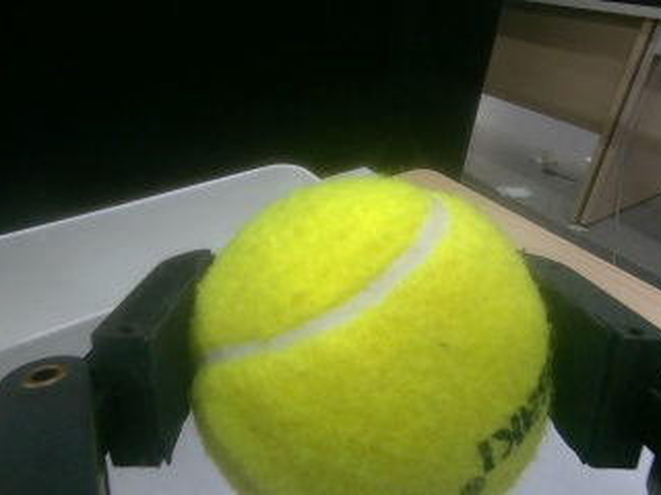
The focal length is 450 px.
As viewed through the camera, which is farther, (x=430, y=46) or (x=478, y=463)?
(x=430, y=46)

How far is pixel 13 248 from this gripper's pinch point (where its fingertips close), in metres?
0.227

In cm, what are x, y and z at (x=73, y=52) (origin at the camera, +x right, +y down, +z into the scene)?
(-51.8, -39.3, 88.1)

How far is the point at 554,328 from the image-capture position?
8.5 centimetres

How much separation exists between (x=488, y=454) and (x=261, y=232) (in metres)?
0.052

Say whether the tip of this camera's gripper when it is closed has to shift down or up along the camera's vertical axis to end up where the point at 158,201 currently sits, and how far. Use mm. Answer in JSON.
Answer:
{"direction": "up", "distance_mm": 36}

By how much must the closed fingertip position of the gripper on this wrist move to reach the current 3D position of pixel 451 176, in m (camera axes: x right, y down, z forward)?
(0.385, -0.238, 1.357)

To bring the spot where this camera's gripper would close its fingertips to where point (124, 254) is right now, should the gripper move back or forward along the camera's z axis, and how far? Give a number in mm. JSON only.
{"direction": "forward", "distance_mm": 168}

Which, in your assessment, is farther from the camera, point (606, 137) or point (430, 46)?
point (606, 137)

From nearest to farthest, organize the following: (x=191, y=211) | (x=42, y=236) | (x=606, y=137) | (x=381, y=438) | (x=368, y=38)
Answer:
(x=381, y=438) → (x=42, y=236) → (x=191, y=211) → (x=368, y=38) → (x=606, y=137)

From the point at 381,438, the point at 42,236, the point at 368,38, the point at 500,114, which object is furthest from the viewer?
the point at 500,114

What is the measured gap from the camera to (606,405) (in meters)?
0.072

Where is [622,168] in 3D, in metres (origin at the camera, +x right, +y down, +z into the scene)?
(1.038, -0.283, 1.619)

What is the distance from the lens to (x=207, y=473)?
23.6cm

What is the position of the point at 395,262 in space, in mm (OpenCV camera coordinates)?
(10, 2, 71)

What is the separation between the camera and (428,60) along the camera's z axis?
4.284ft

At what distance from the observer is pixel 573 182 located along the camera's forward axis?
2.006 meters

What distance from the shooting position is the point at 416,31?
128.1 cm

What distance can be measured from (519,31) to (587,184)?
2.035 ft

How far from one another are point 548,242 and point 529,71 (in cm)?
149.4

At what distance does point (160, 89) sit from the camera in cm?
101.0

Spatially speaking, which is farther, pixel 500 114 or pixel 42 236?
pixel 500 114

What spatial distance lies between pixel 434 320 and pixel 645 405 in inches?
1.43

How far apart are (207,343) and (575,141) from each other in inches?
105.11

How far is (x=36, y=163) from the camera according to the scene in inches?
37.83

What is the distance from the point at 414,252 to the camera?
73 mm

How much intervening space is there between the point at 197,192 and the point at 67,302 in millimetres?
105
